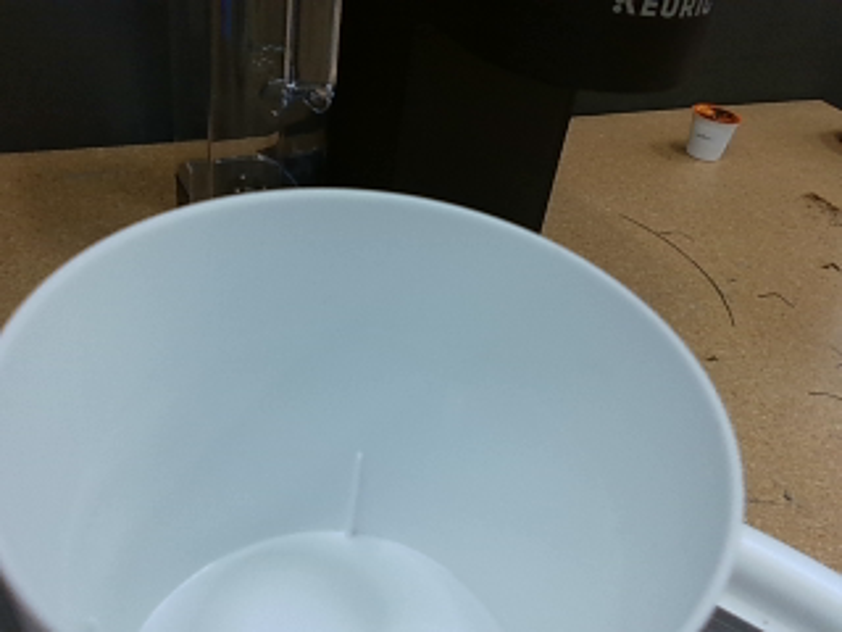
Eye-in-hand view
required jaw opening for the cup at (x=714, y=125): 3.6 centimeters
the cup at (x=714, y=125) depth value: 79.6 centimeters
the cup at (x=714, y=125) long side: 5.5 centimeters
